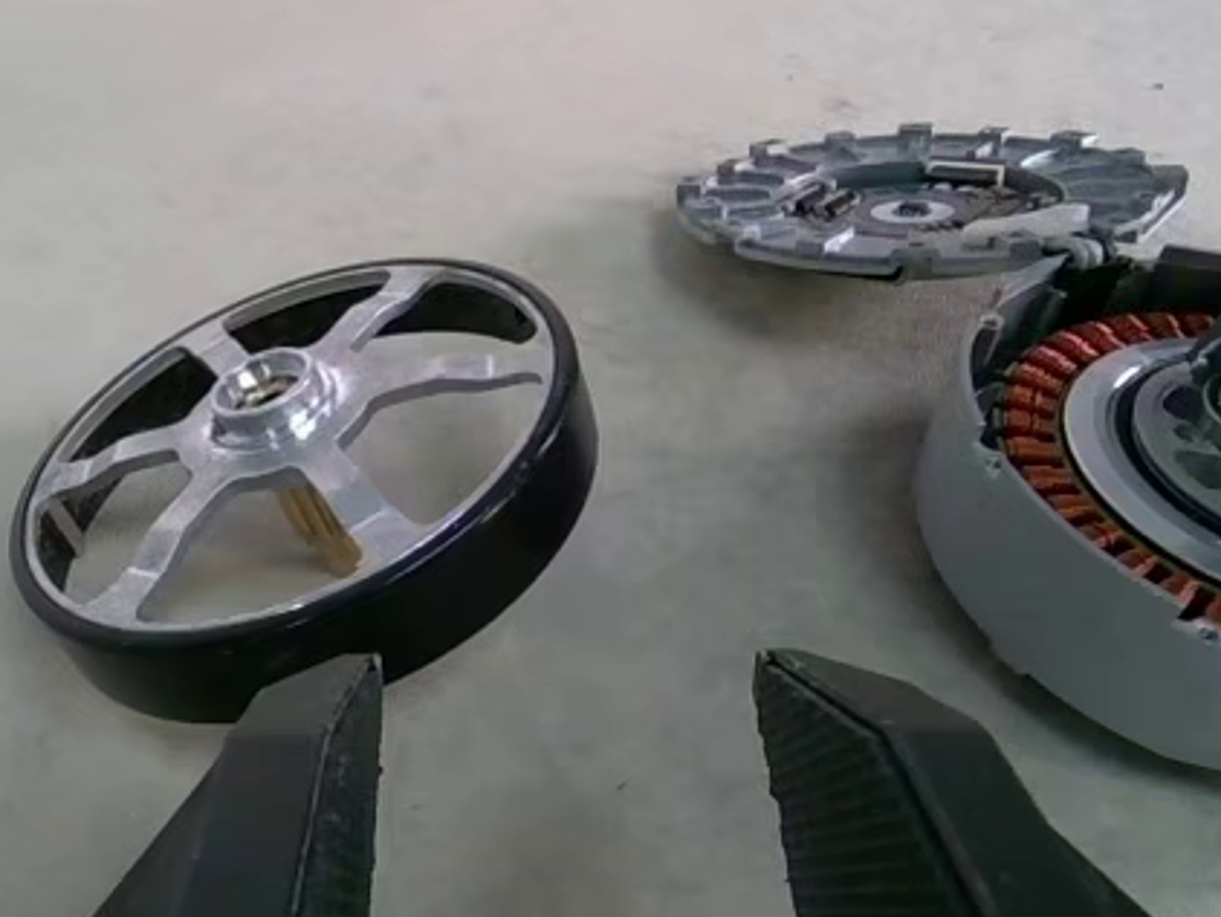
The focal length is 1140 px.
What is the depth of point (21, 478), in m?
0.188
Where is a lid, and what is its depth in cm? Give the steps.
Pixel: (912, 203)
Edges: (678, 201), (1179, 201)
Size in pixels = 1179 - 678 = 501 px
Real size ~ 8.5 cm
Depth = focal length * real size / size in pixels = 1140 * 8.5 / 501 = 19.3 cm
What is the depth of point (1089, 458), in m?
0.152
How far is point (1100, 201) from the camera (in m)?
0.190
